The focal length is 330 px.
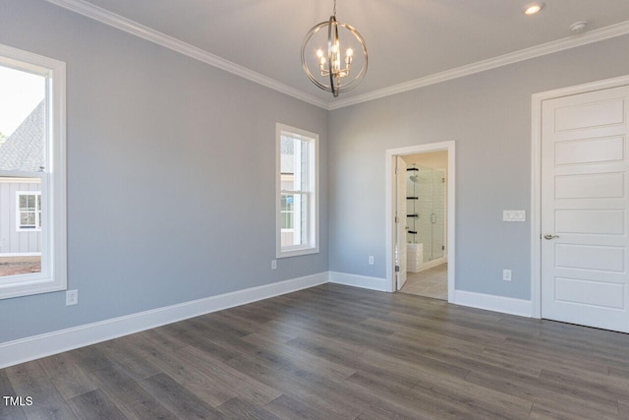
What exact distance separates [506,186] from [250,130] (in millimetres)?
3140

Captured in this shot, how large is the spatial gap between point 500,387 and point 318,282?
3212 millimetres

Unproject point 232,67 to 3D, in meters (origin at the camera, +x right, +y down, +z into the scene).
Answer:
(-0.98, -1.70, 3.95)

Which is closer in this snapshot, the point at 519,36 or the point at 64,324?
the point at 64,324

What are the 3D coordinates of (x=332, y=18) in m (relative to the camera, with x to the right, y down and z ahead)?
(0.12, -1.29, 2.23)

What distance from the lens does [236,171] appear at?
13.3 feet

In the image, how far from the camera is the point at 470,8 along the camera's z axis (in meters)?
2.84

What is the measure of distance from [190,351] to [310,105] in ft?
12.3

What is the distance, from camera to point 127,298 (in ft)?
10.2

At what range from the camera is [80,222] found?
2.83 meters

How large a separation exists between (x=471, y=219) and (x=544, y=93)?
5.09 ft

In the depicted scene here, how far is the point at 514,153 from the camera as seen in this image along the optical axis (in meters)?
3.73

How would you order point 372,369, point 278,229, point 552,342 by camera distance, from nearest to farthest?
1. point 372,369
2. point 552,342
3. point 278,229

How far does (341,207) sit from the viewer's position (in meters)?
5.27

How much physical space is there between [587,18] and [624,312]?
274 centimetres

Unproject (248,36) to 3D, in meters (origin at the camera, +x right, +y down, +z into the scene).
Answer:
(-0.67, -1.74, 3.32)

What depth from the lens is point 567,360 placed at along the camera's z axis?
8.54 ft

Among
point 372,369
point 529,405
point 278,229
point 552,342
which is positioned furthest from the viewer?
point 278,229

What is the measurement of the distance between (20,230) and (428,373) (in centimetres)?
339

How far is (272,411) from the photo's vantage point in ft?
6.44

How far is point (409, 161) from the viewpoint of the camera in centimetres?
726

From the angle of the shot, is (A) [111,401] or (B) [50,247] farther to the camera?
(B) [50,247]

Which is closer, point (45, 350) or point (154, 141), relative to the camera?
point (45, 350)
